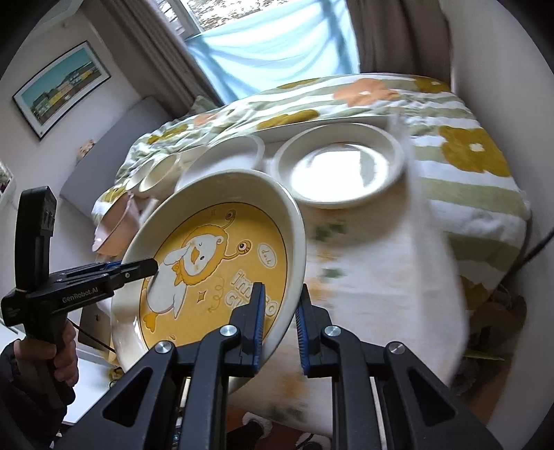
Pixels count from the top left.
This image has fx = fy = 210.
Depth order question: does the point at x=416, y=186 come after the point at x=361, y=345 going away from the camera? Yes.
How far is it from the point at x=122, y=269 over to the point at x=216, y=141? I need it in centimetres. 90.5 centimetres or so.
Depth of the point at x=296, y=79 from the viewer? I need it in centimetres. Roughly 115.6 centimetres.
The point at x=216, y=141 is how far from the camera? I need it in centimetres. Roughly 90.2 centimetres.
How far off is the point at x=122, y=166 from whoever took this picture? I need it in centimetres. The point at x=122, y=166 sits about 96.6 centimetres away.
What is the depth value of the point at x=331, y=145? I need it in centimetres. Roughly 29.2 centimetres from the viewpoint.
Please report the distance between the lens and the point at x=122, y=269. I need it in centimetres. Looks like 14.5 centimetres.
